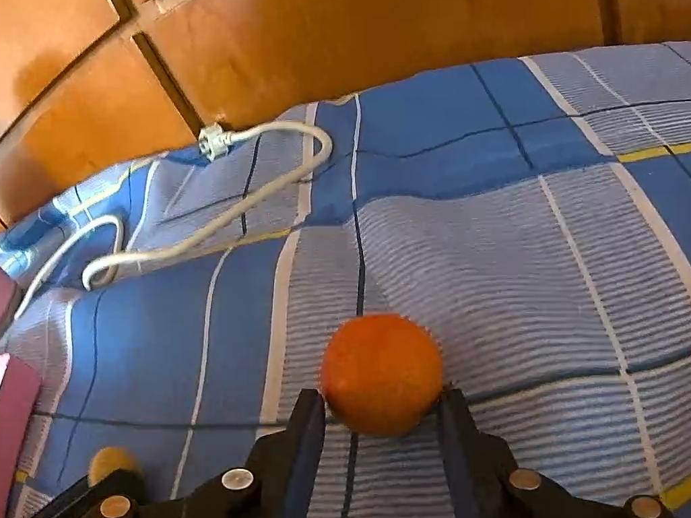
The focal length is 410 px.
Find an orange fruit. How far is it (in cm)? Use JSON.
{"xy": [382, 362], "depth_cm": 11.1}
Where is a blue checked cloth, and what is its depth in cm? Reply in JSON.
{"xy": [663, 259], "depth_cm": 13.4}
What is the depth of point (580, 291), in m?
0.140
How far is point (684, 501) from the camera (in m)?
0.082
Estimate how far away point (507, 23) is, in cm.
27.7
